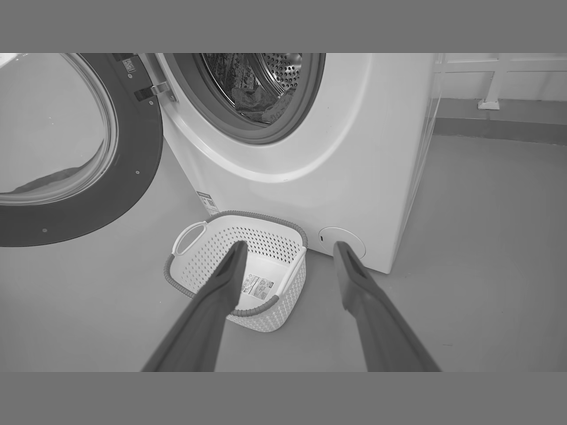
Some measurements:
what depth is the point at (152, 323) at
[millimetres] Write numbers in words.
Four hundred eighty-nine millimetres.

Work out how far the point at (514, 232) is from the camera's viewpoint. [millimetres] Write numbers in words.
Four hundred sixty-three millimetres.

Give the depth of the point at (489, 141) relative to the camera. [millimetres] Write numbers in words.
Seven hundred fourteen millimetres.

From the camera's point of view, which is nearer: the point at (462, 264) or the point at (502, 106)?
The point at (462, 264).

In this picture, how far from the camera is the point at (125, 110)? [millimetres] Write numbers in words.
Three hundred ninety-eight millimetres.

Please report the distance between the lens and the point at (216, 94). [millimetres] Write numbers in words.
Four hundred sixty-two millimetres.

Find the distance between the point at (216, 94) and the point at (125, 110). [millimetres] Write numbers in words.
One hundred seventy-six millimetres.

